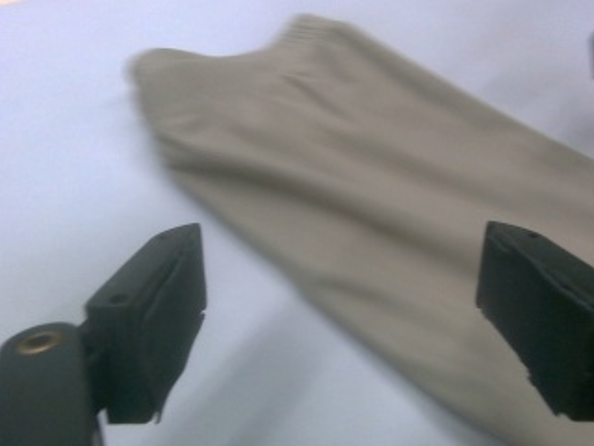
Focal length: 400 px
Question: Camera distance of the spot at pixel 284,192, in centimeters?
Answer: About 18.4 centimeters from the camera.

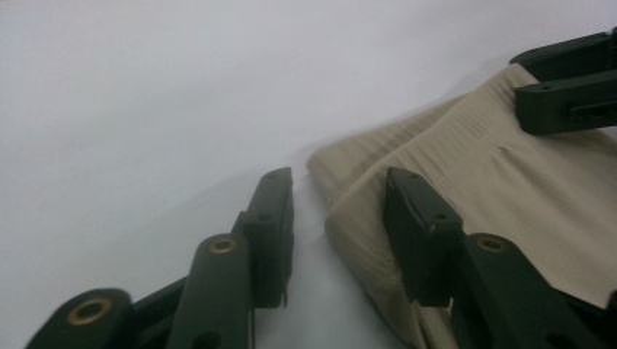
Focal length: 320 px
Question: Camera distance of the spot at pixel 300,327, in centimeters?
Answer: About 9.5 centimeters from the camera.

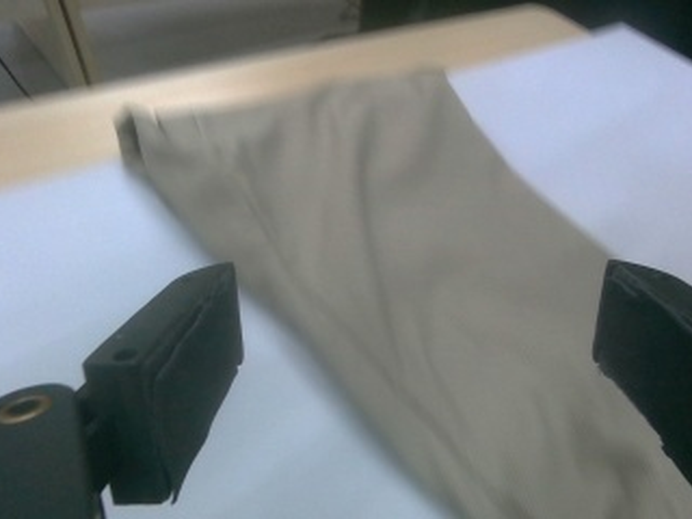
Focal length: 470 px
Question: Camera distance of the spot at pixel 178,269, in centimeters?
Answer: About 21.3 centimeters from the camera.

